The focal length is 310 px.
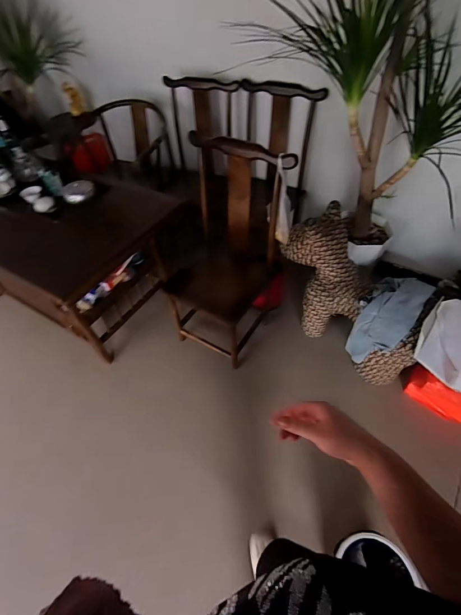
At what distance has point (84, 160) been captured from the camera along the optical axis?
7.476ft

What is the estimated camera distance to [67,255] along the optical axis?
5.303 feet

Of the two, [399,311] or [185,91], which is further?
[185,91]

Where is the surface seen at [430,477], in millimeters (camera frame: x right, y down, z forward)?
(985, 839, 1541)

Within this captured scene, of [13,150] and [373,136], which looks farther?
[13,150]

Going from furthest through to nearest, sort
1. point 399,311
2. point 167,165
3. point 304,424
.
point 167,165 → point 399,311 → point 304,424

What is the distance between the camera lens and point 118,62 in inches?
85.69

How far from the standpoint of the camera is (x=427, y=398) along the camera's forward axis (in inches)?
56.05

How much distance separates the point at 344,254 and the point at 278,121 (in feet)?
2.879

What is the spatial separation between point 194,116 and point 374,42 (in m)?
1.182

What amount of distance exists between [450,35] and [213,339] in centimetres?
160.4

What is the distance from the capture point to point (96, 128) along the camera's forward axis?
2175 mm

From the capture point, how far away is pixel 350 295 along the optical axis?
153.4 centimetres

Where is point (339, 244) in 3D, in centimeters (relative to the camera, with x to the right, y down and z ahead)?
(50.5, -29.3, 145.5)

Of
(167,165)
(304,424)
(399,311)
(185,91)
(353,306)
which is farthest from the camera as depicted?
(167,165)

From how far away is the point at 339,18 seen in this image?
106.5 cm

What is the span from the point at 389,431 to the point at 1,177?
97.33 inches

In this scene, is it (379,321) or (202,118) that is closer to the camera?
(379,321)

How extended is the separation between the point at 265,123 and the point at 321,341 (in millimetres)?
1314

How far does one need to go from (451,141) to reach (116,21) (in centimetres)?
213.0

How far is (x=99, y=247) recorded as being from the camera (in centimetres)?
163.8

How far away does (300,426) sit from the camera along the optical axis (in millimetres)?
462

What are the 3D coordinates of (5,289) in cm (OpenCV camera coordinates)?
(-137.9, -11.2, 191.5)
